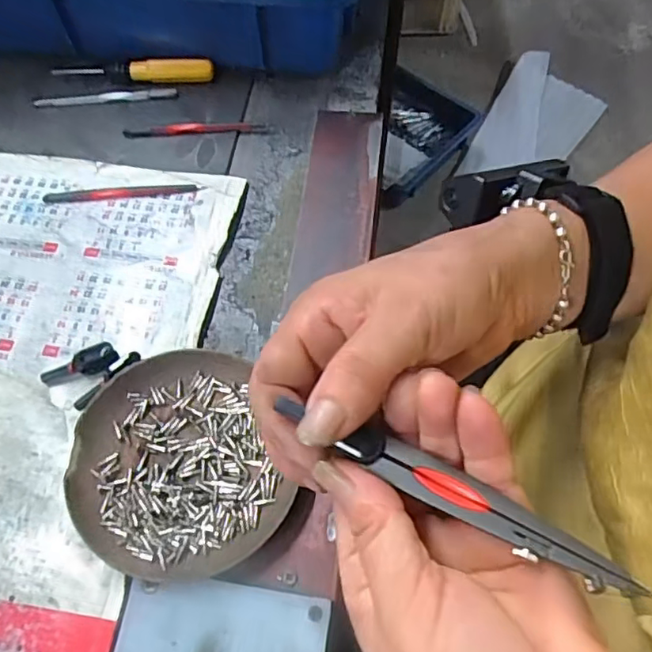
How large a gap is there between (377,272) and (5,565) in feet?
0.763

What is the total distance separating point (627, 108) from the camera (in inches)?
62.09

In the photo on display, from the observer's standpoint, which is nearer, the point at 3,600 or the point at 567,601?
the point at 567,601

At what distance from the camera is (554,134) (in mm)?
1369

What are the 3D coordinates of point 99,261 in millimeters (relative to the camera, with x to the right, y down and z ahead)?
(-146, -42, 371)

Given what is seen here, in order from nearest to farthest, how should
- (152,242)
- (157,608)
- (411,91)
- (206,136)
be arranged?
(157,608)
(152,242)
(206,136)
(411,91)

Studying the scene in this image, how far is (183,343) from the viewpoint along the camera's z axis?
339 millimetres

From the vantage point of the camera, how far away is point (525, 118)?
1356mm

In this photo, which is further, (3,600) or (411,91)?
(411,91)

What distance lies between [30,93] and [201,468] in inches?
13.20

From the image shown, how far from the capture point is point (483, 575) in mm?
193

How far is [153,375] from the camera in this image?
31.8 centimetres

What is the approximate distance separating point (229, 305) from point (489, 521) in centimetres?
21.5

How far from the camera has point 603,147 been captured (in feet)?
4.268

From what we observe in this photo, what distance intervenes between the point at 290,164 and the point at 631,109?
1.533 metres

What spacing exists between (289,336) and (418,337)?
5.2 cm

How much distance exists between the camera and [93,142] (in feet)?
1.387

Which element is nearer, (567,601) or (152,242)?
(567,601)

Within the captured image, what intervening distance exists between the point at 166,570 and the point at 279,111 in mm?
324

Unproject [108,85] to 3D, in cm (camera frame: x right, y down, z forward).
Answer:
(-16.9, -18.8, 44.8)

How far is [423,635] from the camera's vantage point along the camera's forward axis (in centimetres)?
16.2

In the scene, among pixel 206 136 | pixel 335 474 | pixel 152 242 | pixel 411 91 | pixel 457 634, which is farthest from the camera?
pixel 411 91

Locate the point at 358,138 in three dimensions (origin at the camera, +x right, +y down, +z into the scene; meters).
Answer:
(0.023, -0.135, 0.414)
